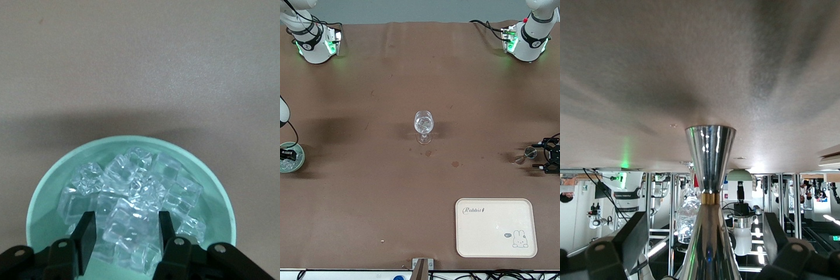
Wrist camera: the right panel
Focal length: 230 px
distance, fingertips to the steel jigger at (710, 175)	38 mm
